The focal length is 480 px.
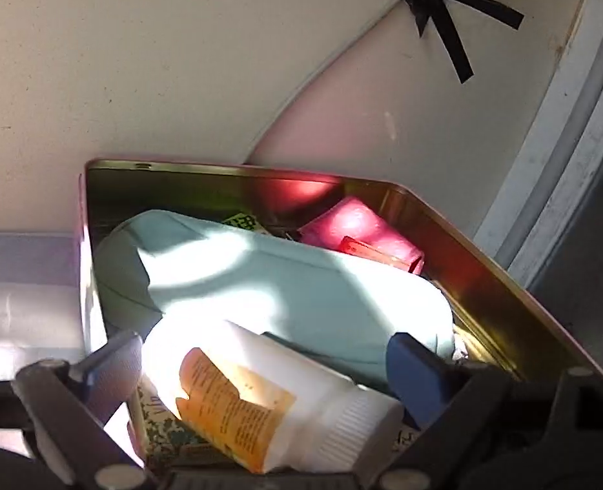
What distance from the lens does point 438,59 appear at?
1.362 ft

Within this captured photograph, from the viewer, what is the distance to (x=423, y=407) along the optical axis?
0.372 ft

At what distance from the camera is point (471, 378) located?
9.8 cm

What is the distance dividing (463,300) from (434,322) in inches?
6.31

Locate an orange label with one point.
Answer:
(274, 406)

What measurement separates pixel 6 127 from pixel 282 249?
0.685 feet

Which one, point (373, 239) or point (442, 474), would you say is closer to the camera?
point (442, 474)

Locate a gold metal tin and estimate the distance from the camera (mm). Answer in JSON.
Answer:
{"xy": [520, 303], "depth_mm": 349}

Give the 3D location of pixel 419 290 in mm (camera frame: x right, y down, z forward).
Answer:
(72, 27, 285)

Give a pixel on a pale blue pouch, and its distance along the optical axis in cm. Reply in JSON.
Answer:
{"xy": [294, 290], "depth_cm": 28.4}

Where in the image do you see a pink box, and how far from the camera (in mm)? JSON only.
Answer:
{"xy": [358, 232], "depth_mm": 407}

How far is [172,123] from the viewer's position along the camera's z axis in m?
0.34

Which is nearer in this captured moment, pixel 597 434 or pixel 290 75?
pixel 597 434

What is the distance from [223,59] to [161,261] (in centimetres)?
15.2

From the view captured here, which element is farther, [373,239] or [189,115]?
[373,239]

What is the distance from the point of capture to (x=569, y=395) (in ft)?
0.28

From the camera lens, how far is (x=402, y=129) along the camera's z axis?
17.59 inches

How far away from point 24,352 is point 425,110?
397mm

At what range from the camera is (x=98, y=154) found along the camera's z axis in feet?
1.06

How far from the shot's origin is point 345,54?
36.8cm

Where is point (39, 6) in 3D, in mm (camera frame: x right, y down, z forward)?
(-161, -149, 241)
